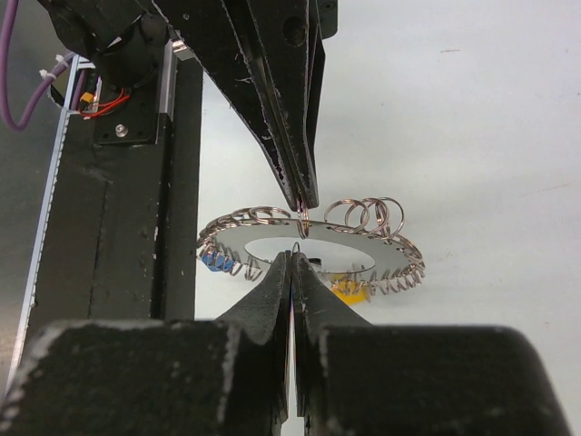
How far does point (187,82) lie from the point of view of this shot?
17.4 inches
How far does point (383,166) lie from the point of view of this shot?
15.5 inches
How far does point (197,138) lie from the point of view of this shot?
16.4 inches
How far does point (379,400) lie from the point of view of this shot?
1.2 inches
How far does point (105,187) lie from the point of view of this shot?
15.3 inches
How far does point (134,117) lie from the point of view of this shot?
16.3 inches
